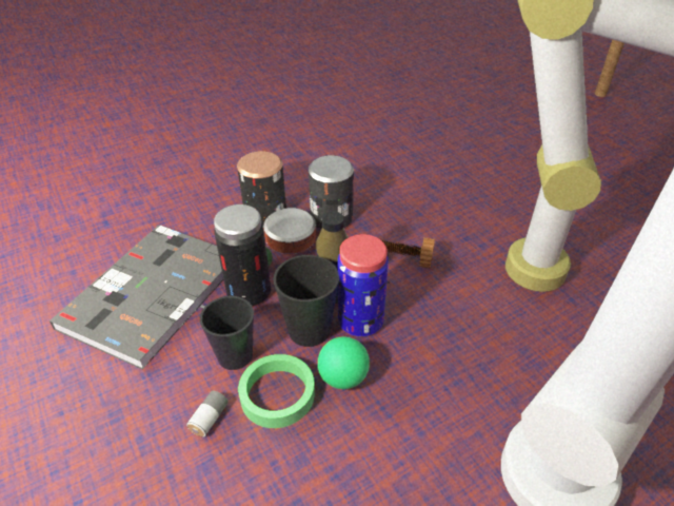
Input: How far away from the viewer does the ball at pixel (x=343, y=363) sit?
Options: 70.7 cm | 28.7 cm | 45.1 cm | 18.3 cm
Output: 70.7 cm
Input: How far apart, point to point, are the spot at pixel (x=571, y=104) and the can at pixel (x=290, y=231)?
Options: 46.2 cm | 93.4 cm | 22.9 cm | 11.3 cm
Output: 46.2 cm
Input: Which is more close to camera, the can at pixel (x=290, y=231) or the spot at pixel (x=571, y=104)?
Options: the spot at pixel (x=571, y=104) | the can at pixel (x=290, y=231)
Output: the spot at pixel (x=571, y=104)
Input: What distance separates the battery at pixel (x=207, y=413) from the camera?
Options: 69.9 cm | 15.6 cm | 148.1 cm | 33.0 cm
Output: 69.9 cm
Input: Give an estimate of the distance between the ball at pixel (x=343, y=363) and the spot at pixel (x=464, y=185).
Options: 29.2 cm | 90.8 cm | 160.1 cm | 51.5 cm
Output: 51.5 cm
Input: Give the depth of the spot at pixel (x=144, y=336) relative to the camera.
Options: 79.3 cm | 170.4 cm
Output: 79.3 cm
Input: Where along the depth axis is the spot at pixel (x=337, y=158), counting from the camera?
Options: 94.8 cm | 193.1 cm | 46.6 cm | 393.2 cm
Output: 94.8 cm
